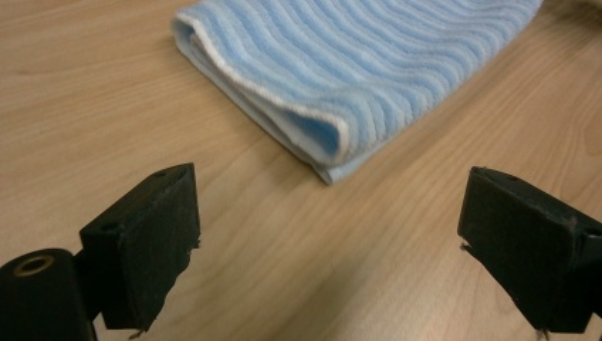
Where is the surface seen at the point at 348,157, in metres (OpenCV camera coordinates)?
(0.021, -0.006, 0.135)

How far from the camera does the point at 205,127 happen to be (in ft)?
0.510

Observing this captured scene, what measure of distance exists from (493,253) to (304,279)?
7.0cm

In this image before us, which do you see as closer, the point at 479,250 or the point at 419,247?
the point at 479,250

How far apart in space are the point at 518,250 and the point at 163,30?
207mm

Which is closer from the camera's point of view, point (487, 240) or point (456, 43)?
point (487, 240)

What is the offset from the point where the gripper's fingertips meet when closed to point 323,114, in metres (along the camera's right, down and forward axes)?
(0.000, -0.031, 0.017)

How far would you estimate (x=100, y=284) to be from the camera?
0.204ft

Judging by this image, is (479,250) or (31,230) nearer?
(479,250)

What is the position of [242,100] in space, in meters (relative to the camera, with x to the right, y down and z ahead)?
(-0.031, -0.037, 0.163)

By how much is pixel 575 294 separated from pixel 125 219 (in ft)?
0.303

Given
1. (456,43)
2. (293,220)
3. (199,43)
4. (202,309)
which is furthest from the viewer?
(456,43)

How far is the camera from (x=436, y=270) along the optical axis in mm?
137

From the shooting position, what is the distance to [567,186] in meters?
0.182

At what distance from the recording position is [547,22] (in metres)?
0.307

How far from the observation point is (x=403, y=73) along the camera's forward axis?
0.567 feet

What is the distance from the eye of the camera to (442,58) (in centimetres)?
18.2

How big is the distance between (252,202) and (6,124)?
114mm

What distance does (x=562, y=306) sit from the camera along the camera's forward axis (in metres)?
0.063

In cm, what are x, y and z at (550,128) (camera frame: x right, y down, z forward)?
(17.1, -2.9, 21.0)

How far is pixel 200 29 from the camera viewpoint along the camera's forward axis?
15.7 centimetres

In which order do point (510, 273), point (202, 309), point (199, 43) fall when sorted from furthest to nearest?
point (199, 43), point (202, 309), point (510, 273)

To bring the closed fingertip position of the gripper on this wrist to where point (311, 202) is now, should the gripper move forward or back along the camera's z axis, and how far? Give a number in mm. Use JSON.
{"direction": "forward", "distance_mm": 30}

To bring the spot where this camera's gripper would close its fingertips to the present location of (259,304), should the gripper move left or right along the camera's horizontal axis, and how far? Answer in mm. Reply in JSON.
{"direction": "left", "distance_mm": 25}

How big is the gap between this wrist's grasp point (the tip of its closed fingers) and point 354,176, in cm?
4.6

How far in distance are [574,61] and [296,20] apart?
25.9 cm

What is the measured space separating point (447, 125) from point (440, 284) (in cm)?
10.1
